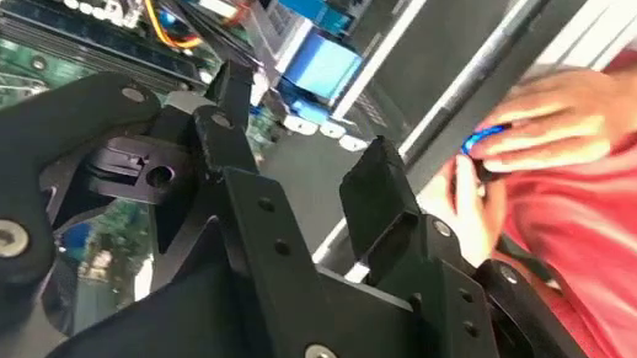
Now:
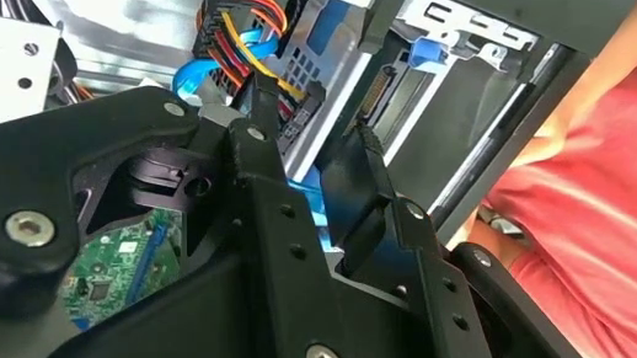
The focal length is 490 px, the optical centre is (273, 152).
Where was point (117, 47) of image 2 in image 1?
out of view
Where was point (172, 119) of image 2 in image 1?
on the gripper
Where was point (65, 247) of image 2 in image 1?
on the gripper
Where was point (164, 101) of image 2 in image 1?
on the gripper
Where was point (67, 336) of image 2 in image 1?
on the gripper
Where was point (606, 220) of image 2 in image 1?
out of view
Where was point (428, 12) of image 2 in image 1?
out of view
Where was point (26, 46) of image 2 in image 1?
out of view
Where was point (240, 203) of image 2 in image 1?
on the gripper
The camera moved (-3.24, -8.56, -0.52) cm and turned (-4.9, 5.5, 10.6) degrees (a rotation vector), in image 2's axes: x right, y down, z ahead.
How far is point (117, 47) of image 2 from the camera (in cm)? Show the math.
In image 1: out of view, so can't triangulate
Estimated depth ≈ 30.6 cm
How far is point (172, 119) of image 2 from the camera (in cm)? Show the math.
In image 1: it moves with the camera, so can't triangulate
Estimated depth ≈ 10.4 cm
